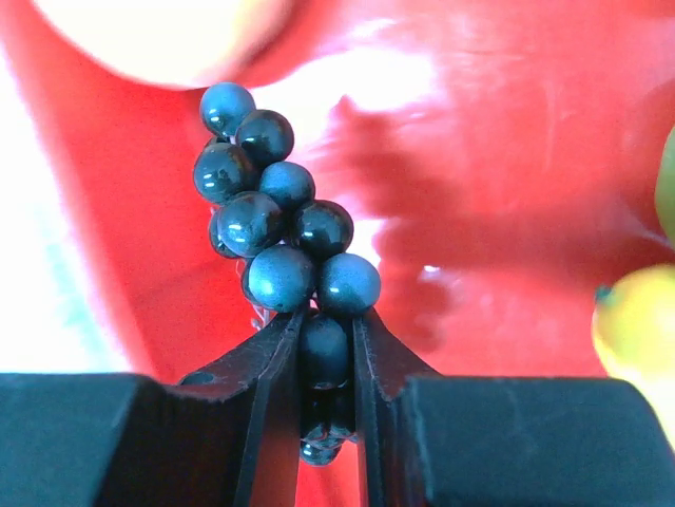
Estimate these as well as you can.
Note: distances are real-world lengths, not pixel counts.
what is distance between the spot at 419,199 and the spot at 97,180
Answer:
13.2 cm.
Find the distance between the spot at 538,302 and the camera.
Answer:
17.9 cm.
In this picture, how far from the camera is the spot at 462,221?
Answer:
18.0 cm.
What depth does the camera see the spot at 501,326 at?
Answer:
18.8 cm.
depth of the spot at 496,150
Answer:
16.6 cm.
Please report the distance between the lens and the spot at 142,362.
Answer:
17.2 cm.
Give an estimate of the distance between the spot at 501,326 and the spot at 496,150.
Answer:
7.9 cm.
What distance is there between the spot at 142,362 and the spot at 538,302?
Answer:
17.0 cm.
